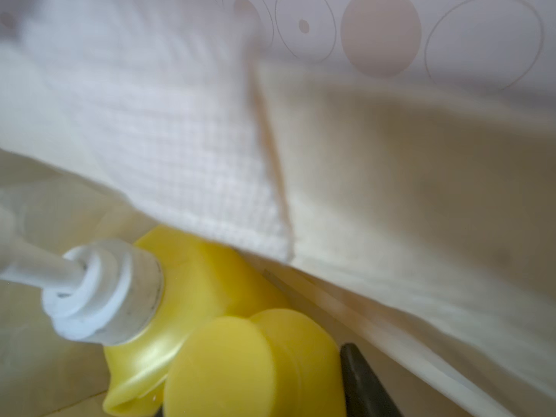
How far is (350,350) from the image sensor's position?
76mm

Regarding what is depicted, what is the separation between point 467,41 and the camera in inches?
10.92

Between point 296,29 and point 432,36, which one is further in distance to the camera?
point 296,29

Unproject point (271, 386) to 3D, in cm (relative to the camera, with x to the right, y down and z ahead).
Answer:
(-0.1, 3.5, 5.4)

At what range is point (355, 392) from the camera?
6.6 centimetres

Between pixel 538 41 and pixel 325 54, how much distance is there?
23.9 centimetres

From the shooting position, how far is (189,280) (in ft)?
0.35

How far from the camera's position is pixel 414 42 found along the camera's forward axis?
308 mm

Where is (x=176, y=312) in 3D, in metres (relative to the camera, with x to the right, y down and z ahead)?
(-0.040, 0.038, 0.100)

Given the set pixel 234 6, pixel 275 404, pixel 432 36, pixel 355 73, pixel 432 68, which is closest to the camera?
pixel 275 404

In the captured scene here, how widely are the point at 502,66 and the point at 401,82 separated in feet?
0.35

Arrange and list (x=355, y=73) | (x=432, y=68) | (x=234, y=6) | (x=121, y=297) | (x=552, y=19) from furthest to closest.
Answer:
(x=234, y=6)
(x=355, y=73)
(x=432, y=68)
(x=552, y=19)
(x=121, y=297)

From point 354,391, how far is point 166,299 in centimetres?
7.5

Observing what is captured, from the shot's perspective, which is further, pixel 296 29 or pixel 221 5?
pixel 221 5

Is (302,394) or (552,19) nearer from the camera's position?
(302,394)

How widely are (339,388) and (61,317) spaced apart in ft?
0.28

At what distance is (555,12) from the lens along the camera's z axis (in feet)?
0.74

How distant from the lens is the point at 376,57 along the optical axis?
0.35 meters

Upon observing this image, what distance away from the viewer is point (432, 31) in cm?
28.9

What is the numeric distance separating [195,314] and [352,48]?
382 millimetres

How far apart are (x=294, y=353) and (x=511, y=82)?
1.200 ft

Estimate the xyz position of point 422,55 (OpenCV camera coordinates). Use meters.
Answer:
(0.175, -0.173, 0.314)

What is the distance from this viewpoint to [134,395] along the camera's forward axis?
0.348 feet
